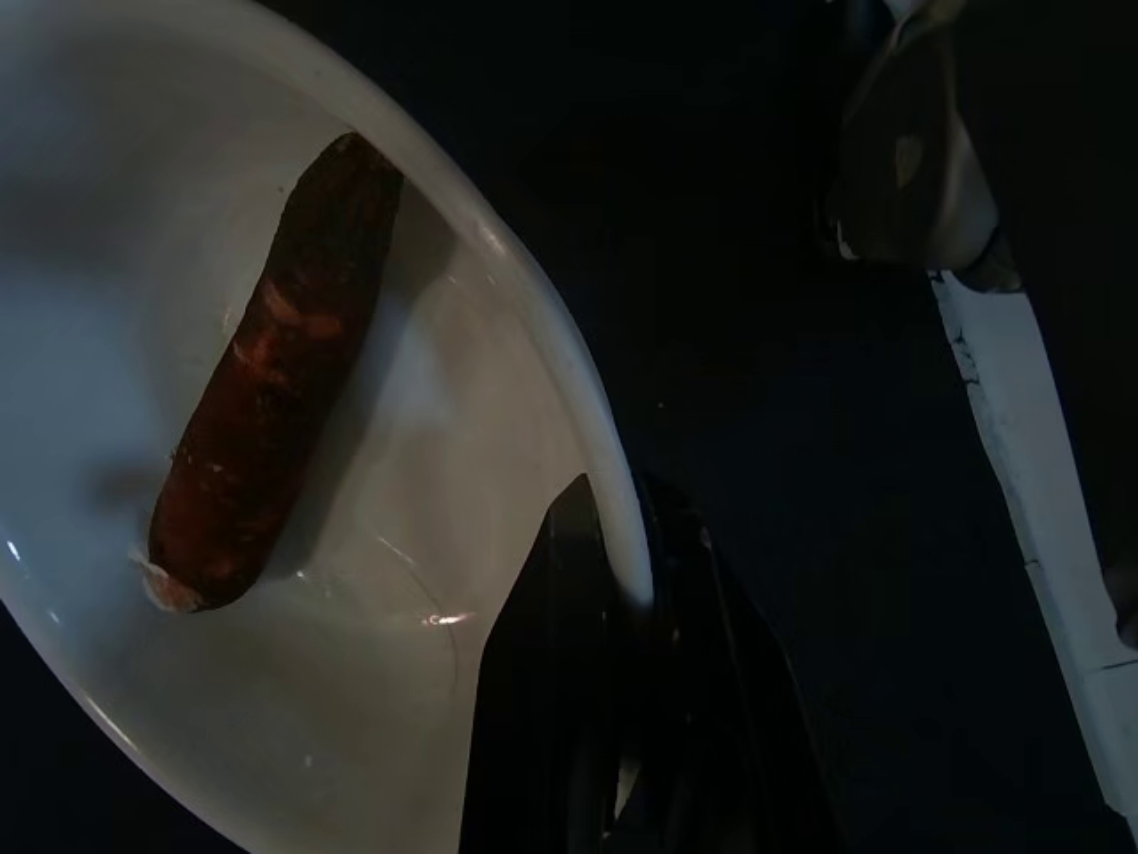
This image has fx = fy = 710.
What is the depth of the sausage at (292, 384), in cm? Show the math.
Real size ≈ 2.0 cm
Edge pixels: (223, 354), (333, 403)
Size in pixels = √((333 - 223)² + (403 - 354)²) = 120 px
Distance from the camera = focal length × real size / size in pixels = 710 × 2.0 / 120 = 11.8 cm
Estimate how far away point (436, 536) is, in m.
0.136
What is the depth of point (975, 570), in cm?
41.5
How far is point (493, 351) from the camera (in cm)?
11.3
